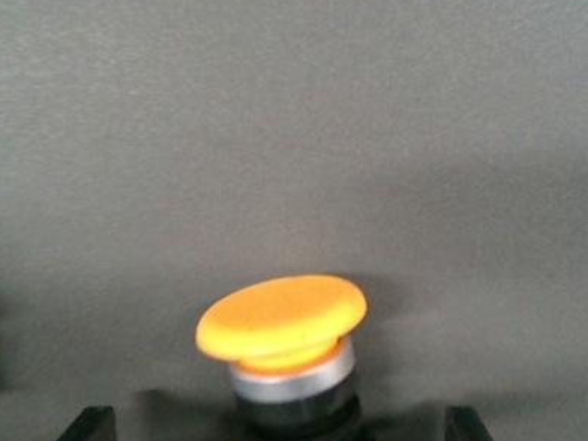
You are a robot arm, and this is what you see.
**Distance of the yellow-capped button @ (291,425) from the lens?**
The distance between the lens and the yellow-capped button @ (291,425) is 13.2 centimetres.

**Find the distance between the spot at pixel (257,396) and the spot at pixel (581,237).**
From the spot at pixel (257,396) to the spot at pixel (581,237) it is 8.9 centimetres.

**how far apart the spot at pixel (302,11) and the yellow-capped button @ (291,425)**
Measured point to point, the spot at pixel (302,11) and the yellow-capped button @ (291,425) are 9.8 centimetres apart.

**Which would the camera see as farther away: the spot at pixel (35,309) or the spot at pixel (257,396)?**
Comparing how far the spot at pixel (35,309) and the spot at pixel (257,396) are from the camera, the farther is the spot at pixel (35,309).

